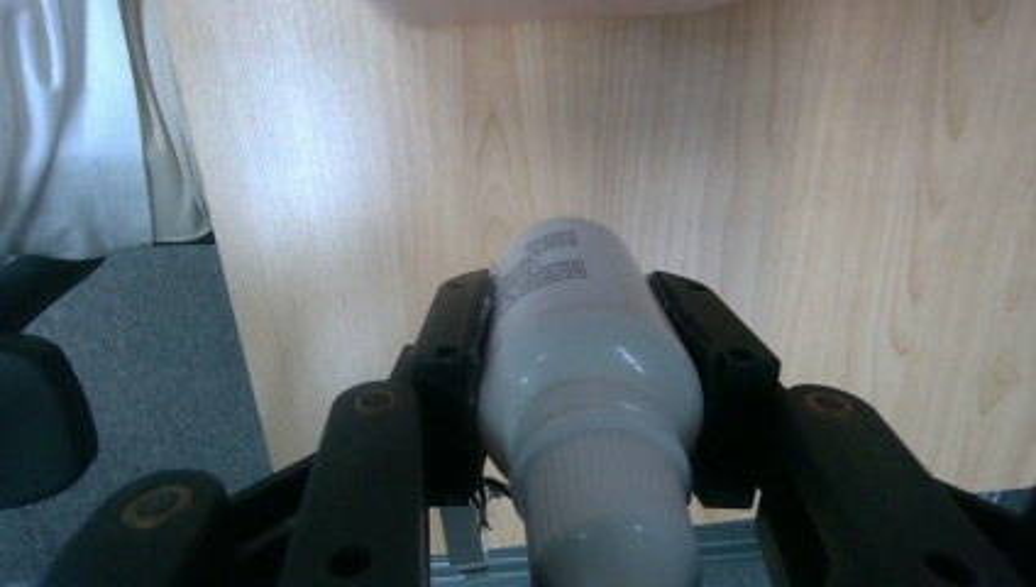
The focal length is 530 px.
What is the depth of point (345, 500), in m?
0.055
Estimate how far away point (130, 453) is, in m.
0.911
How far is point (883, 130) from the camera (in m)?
0.252
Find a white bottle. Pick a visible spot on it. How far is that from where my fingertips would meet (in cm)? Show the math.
Where the fingertips would meet: at (559, 324), depth ~ 11.2 cm
White bottle: at (592, 387), depth ~ 6.9 cm
Ahead = object depth - fingertip depth = 6.9 - 11.2 = -4.3 cm
Right of the fingertips ~ 0.1 cm
Down from the fingertips ~ 0.6 cm
Straight-line distance = sqrt(ahead**2 + right**2 + down**2) = sqrt((-4.3)**2 + 0.1**2 + 0.6**2) = 4.3 cm
